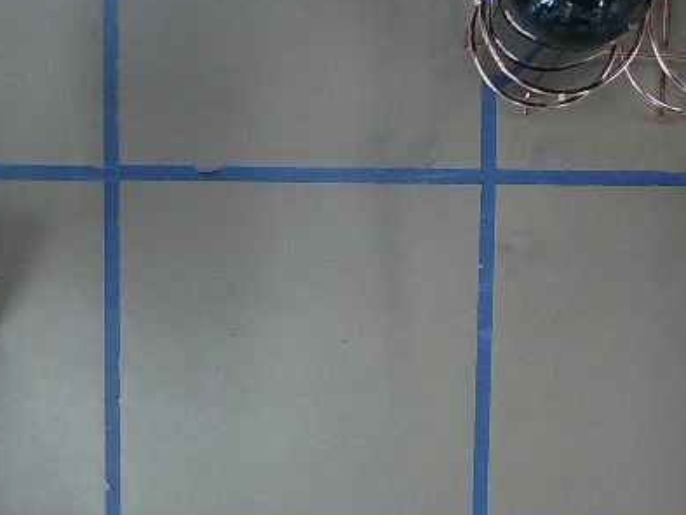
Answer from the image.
[request] From this vantage point, how far off is point (162, 176) (cm)?
[reply] 54.0 centimetres or so.
[request] distance camera point (618, 409)
[cm]
[reply] I'd say 52.5 centimetres.
[request] Length of the straight line joining point (524, 319) and point (100, 193) (cm)?
[reply] Best guess: 29.0 centimetres.
[request] What distance is there between point (162, 176) and point (652, 472) (cm)?
[reply] It's about 38.1 centimetres.
[request] How far does the camera sit from point (54, 133) (cm)?
[reply] It's about 54.3 centimetres away.
[request] Give the depth of point (652, 472) relative to the camera. [cm]
[reply] About 52.7 centimetres.
[request] Depth reading at point (524, 319) (cm)?
[reply] 52.6 centimetres, roughly.
[request] Let me check the distance from point (618, 409) to point (239, 207). [cm]
[reply] 28.6 centimetres or so.
